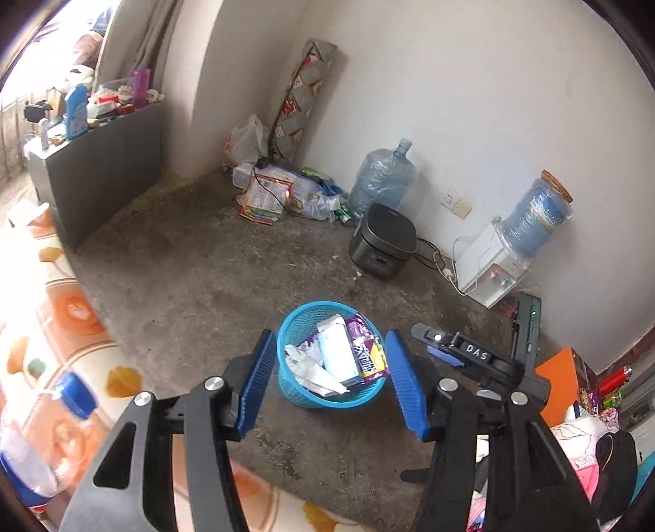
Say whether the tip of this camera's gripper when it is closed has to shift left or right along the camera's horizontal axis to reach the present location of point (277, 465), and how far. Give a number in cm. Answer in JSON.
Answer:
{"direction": "left", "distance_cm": 12.6}

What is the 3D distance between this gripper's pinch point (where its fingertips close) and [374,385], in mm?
452

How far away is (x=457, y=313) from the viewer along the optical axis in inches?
41.76

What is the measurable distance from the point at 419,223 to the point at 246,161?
95.0cm

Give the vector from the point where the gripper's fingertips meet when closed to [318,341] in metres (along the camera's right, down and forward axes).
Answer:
(-0.025, 0.129, 0.466)

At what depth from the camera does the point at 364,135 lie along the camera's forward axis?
109.8cm

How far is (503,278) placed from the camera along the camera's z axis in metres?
1.028

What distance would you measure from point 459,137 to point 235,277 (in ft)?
3.714

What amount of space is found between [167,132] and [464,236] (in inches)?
62.34

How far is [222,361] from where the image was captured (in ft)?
1.946

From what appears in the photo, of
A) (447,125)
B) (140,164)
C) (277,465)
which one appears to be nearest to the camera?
(277,465)

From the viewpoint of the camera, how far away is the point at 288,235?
0.984 metres

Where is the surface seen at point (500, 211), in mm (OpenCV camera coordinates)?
(895, -327, 1055)

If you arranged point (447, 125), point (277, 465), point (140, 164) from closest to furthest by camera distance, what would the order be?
1. point (277, 465)
2. point (140, 164)
3. point (447, 125)

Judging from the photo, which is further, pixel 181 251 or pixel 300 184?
pixel 300 184

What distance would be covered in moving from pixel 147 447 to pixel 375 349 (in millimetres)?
538

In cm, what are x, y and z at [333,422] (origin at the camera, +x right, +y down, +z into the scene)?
(1.1, 40.5, 60.0)

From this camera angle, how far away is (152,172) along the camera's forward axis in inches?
32.29

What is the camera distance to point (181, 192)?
36.06 inches

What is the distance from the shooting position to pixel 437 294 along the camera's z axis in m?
1.092

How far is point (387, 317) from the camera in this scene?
2.943ft

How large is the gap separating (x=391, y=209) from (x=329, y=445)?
0.910 m

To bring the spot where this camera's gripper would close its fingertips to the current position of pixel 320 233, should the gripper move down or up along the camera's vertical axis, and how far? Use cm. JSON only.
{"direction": "up", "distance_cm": 20.8}

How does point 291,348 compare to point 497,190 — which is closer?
point 291,348

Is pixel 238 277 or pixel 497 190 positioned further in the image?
pixel 497 190

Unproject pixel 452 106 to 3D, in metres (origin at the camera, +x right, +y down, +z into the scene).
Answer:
(0.562, -0.766, 0.850)

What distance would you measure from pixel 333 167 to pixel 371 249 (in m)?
0.617
